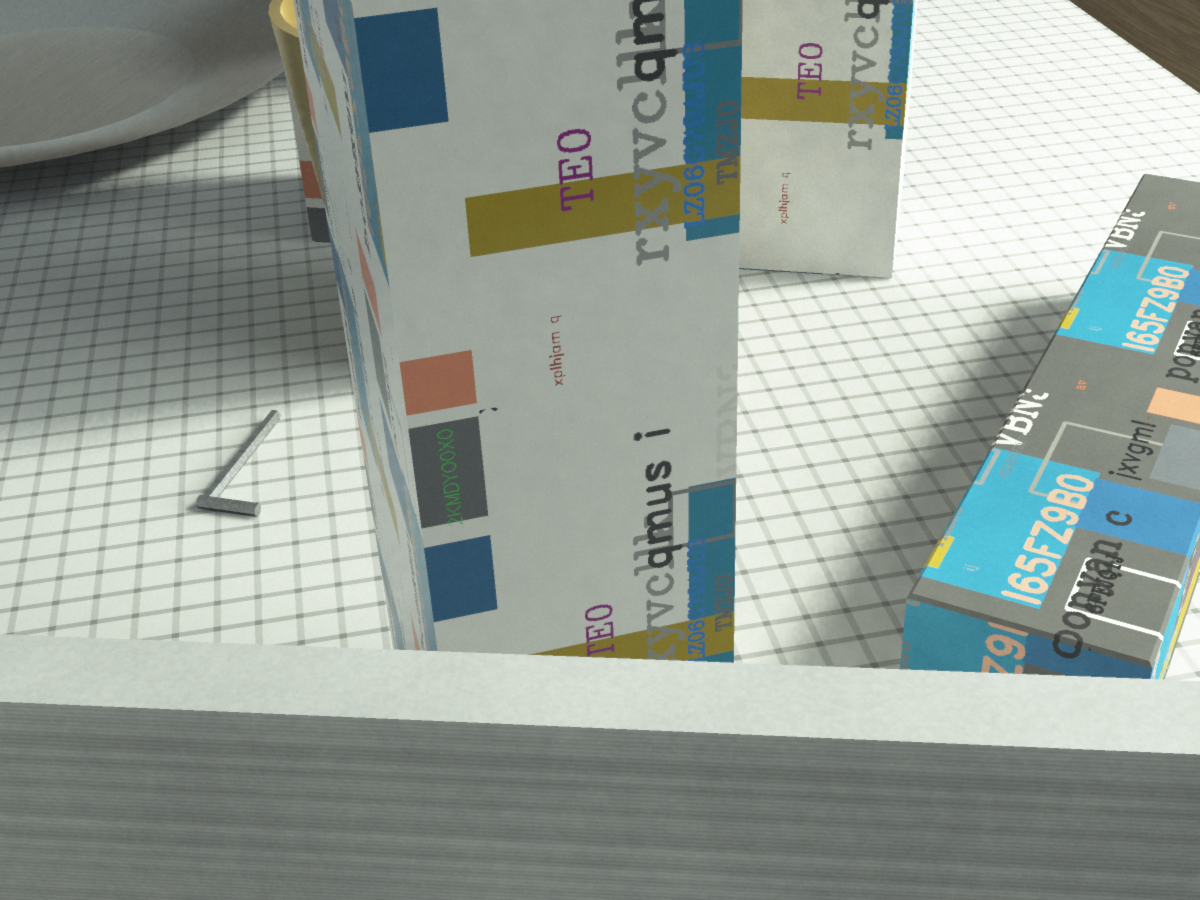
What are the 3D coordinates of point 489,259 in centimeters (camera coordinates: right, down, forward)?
(-1.2, -2.1, 17.0)

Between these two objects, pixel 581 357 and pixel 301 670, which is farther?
pixel 581 357

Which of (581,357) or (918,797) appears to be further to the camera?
(581,357)

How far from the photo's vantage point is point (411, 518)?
0.200m

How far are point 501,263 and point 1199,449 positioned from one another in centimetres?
20.4

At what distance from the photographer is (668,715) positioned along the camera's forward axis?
0.489ft

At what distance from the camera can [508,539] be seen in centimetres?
19.2

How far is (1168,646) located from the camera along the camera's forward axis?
30.0 centimetres

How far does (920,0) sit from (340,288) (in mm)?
478

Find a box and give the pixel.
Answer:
(1086, 479)

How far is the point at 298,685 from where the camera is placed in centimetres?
15.5

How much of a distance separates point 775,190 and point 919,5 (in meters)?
0.254

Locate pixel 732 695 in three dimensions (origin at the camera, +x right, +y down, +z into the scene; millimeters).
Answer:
(13, 24, 151)

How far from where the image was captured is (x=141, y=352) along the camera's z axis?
44.8 cm

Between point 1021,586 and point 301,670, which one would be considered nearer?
point 301,670

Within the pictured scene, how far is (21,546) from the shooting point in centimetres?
37.4

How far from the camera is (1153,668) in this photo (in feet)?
0.893

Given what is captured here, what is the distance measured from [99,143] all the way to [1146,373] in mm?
365
